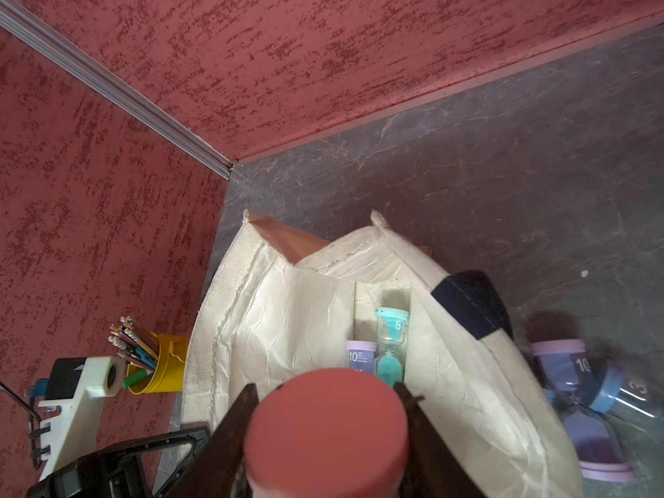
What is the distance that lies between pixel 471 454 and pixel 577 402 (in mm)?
112

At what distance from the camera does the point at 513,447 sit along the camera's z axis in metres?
0.204

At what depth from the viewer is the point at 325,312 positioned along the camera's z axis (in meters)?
0.390

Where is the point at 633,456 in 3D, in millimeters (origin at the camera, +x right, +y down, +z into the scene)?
(263, 169, 259)

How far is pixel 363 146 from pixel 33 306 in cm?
61.4

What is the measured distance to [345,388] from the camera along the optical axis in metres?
0.082

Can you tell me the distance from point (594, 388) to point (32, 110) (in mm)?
831

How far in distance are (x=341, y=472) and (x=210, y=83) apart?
0.628 meters

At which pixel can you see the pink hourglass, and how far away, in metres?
(327, 436), 0.069 metres

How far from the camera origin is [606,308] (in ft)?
0.957

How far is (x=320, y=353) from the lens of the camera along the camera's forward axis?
0.379 m

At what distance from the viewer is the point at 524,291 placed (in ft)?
1.080

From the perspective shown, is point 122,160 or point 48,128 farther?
point 122,160

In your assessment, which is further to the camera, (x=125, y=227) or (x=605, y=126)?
(x=125, y=227)

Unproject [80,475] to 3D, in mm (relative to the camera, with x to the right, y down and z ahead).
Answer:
(-180, 151, 193)

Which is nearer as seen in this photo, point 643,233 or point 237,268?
point 237,268

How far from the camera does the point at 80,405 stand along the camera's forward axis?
228 mm

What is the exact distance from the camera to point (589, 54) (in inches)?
14.60
